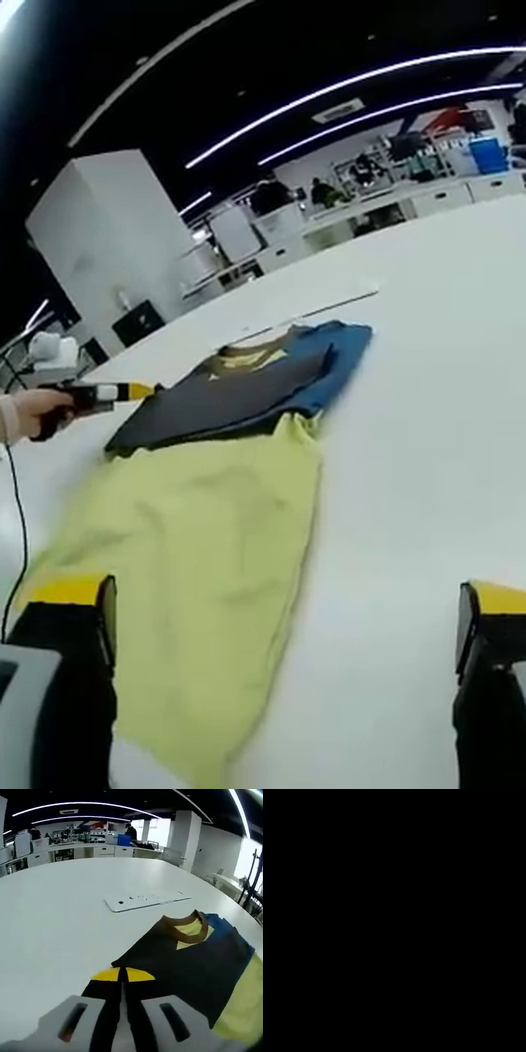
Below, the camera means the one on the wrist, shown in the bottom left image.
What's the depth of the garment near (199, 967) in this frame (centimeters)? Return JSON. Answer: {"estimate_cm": 15}
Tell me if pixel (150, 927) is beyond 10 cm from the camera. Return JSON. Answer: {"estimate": true}
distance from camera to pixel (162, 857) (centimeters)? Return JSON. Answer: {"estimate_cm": 242}
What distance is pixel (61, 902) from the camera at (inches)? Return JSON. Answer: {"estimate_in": 9}
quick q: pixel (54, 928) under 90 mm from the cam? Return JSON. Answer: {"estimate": false}
